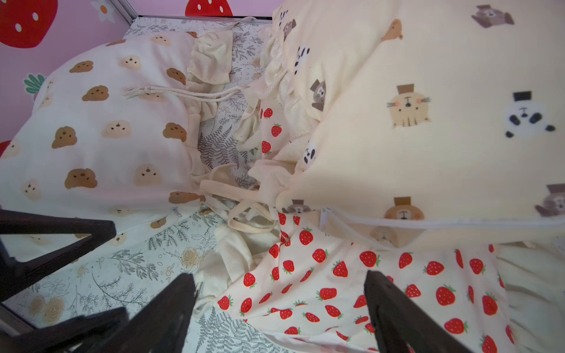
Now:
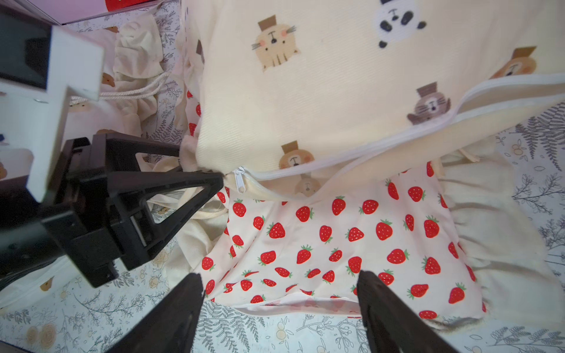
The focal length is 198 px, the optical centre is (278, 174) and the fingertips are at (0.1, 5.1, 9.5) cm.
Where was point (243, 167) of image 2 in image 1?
[336, 207]
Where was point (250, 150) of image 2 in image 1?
[361, 194]
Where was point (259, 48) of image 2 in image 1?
[393, 107]
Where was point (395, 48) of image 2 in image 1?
[522, 142]
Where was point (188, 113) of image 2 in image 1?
[263, 132]
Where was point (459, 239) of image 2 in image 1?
[510, 323]
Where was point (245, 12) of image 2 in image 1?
[387, 74]
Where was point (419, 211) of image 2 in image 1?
[478, 284]
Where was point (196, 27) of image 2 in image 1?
[321, 69]
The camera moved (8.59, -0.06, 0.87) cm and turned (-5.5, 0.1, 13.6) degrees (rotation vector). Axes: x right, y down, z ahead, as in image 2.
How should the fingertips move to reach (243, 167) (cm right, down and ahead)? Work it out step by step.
In image 1: (336, 207)
Lens distortion: small
Without the rotation = (336, 207) rotated by (5.5, -0.1, -13.6) degrees = (339, 174)
Parallax in x = 339 - 243 = 96 px
Pixels from centre = 339 - 278 = 61 px
Depth = (focal length * move right - pixels from centre * move ahead) / parallax = (198 * 8.59 - 61 * 0.87) / 96 = (1700.82 - 53.07) / 96 = 1647.75 / 96 = 17.2 cm
Right of the camera = (x - centre x) * depth / focal length = (243 - 278) * 17.2 / 198 = -3.0 cm
Down from the camera = (y - centre y) * depth / focal length = (167 - 174) * 17.2 / 198 = -0.6 cm
Offset = (right, down, depth) - fingertips = (-3.0, -0.6, 17.2) - (0.1, 5.1, 9.5) = (-3.1, -5.7, 7.7) cm
Is that point where the fingertips would close? no
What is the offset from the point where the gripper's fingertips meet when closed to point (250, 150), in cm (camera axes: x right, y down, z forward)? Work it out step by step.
In image 1: (361, 194)
Lens distortion: small
Without the rotation = (361, 194) rotated by (5.5, -0.1, -13.6) degrees = (361, 155)
Parallax in x = 361 - 250 = 111 px
Pixels from centre = 361 - 278 = 83 px
Depth = (focal length * move right - pixels from centre * move ahead) / parallax = (198 * 8.59 - 83 * 0.87) / 111 = (1700.82 - 72.21) / 111 = 1628.61 / 111 = 14.7 cm
Right of the camera = (x - centre x) * depth / focal length = (250 - 278) * 14.7 / 198 = -2.1 cm
Down from the camera = (y - centre y) * depth / focal length = (150 - 174) * 14.7 / 198 = -1.8 cm
Offset = (right, down, depth) - fingertips = (-2.1, -1.8, 14.7) - (0.1, 5.1, 9.5) = (-2.2, -6.9, 5.2) cm
Is that point where the fingertips would close? no
